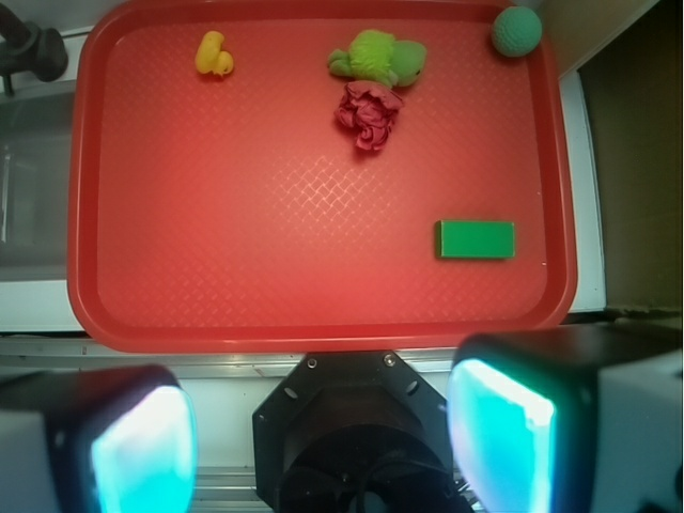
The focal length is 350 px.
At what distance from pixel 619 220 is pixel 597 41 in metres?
0.146

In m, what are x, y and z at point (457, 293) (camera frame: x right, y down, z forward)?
(0.109, 0.026, 0.287)

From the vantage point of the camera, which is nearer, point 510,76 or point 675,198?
point 675,198

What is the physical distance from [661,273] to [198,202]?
37.0cm

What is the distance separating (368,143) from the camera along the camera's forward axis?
273 millimetres

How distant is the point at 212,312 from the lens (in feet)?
0.923

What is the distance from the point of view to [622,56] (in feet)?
0.841

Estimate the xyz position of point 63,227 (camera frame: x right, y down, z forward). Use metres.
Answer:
(-0.221, -0.029, 0.286)

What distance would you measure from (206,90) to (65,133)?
130 mm

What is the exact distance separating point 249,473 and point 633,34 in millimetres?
467

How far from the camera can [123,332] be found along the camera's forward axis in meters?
0.271

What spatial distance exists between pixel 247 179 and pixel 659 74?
326 millimetres

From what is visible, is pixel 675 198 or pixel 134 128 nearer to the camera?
pixel 675 198

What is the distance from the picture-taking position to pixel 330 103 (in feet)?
0.966

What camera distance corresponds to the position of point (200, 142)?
0.289 metres

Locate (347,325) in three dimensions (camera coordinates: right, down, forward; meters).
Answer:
(0.019, 0.051, 0.283)

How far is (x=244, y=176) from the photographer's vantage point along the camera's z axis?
11.37 inches

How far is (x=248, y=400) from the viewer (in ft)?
0.926

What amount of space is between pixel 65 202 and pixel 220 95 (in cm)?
16.0

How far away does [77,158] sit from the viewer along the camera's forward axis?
0.891ft
